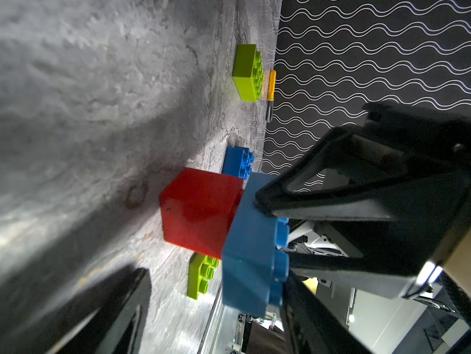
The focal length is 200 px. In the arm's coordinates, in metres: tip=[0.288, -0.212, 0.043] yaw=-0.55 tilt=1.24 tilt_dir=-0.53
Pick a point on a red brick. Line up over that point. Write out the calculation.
Red brick: at (198, 209)
Going straight down, the gripper lands at: (214, 279)
Offset right in the picture ~ 0.014 m, ignoring height (the point only appears left of the landing spot because of the viewpoint)
Offset up in the picture ~ 0.026 m
Picture right, in the arm's axes = (cos(yaw), sin(yaw)) = (cos(-0.55), sin(-0.55)) = (0.853, -0.523)
Picture up, in the arm's axes = (-sin(yaw), cos(yaw)) = (0.523, 0.853)
Move = offset right * picture right + offset up * picture up = 0.014 * (0.853, -0.523) + 0.026 * (0.523, 0.853) = (0.026, 0.015) m
Goal = tip + move = (0.288, -0.212) + (0.026, 0.015) = (0.314, -0.197) m
Distance to move = sqrt(0.026**2 + 0.015**2) = 0.030 m
Lined up before moving (within 0.02 m)? 0.030 >= 0.02, so no
